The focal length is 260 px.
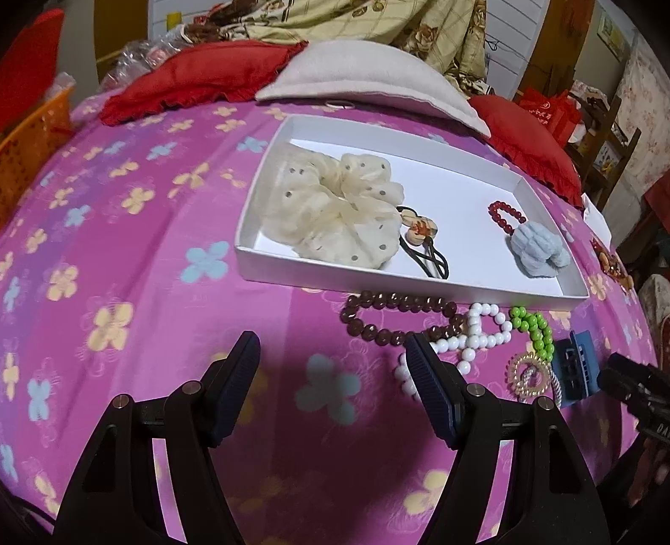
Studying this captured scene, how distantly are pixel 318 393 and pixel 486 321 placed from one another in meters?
0.139

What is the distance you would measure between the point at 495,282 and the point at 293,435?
0.202 metres

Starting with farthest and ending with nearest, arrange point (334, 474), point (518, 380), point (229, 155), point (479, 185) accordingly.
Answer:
point (479, 185), point (229, 155), point (518, 380), point (334, 474)

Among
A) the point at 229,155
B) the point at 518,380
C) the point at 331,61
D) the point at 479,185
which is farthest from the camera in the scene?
the point at 331,61

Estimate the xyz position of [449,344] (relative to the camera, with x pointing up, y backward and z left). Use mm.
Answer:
(-47, -155, -75)

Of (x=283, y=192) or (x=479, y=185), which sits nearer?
(x=283, y=192)

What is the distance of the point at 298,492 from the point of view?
0.323 feet

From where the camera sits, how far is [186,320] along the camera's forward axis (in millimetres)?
141

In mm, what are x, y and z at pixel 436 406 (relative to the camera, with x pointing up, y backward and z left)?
(-46, -77, -35)

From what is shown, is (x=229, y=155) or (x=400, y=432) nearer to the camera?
(x=400, y=432)

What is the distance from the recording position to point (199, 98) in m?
0.325

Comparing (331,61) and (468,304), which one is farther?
(331,61)

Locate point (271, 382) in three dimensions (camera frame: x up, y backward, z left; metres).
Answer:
(-0.060, -0.132, 0.035)

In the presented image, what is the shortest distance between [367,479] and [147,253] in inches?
8.30

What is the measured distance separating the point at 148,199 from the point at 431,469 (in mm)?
308

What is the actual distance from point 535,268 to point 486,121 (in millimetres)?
423

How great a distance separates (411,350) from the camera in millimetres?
109

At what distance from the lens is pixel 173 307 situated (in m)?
0.144

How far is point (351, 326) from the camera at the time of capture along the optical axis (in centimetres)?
15.6

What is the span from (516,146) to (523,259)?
1.233 ft

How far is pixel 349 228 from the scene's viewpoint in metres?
0.167

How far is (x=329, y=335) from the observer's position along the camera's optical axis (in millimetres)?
154

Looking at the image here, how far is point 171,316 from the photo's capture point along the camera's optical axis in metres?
0.140
